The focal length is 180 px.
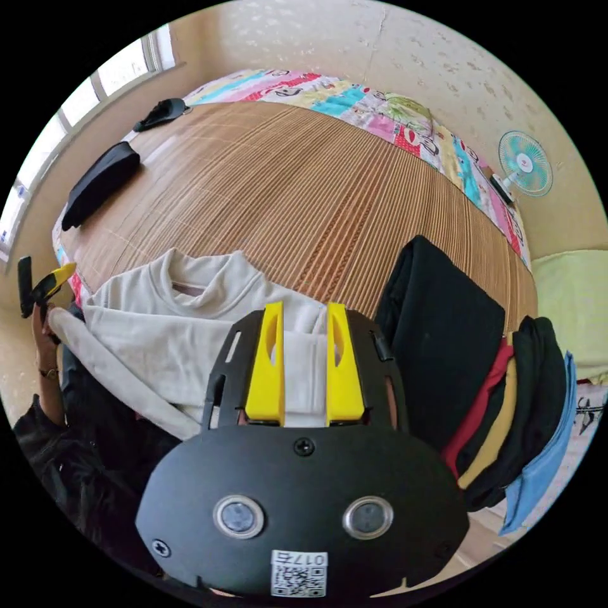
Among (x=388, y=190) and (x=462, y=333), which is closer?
(x=462, y=333)

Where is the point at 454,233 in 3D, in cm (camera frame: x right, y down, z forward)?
(39.6, -19.9, 33.9)

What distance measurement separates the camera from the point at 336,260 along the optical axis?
0.292m

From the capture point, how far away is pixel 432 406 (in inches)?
7.74

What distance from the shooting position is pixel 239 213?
28.8 centimetres

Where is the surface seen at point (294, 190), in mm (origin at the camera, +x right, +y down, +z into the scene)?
(-18, -237, 310)

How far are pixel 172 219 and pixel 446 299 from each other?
508mm

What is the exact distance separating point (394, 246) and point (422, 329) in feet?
0.585

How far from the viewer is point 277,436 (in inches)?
1.82

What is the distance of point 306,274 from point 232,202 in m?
0.206

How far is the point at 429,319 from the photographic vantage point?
0.217 meters

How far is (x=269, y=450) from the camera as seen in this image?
0.140 feet

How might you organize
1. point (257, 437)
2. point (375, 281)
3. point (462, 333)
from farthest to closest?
point (375, 281), point (462, 333), point (257, 437)

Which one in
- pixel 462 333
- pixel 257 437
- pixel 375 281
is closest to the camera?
pixel 257 437

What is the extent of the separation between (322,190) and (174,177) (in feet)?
1.192

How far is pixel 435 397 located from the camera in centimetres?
19.8

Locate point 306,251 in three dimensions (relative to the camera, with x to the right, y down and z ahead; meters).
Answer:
(0.006, -0.098, 0.289)

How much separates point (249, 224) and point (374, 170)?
13.50 inches

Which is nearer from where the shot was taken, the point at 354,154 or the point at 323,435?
the point at 323,435

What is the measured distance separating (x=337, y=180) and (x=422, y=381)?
41.2cm

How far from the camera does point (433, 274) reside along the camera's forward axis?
8.89 inches

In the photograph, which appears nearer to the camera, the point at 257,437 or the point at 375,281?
the point at 257,437

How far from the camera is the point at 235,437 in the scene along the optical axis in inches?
1.77
